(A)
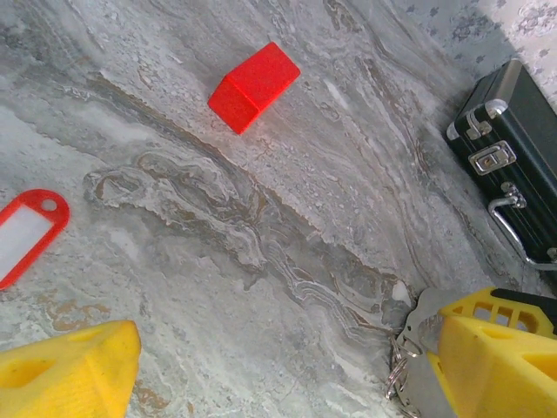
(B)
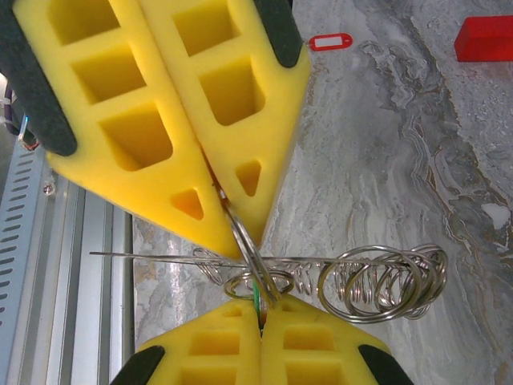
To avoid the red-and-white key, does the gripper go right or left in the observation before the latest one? right
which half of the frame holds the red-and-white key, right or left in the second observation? right
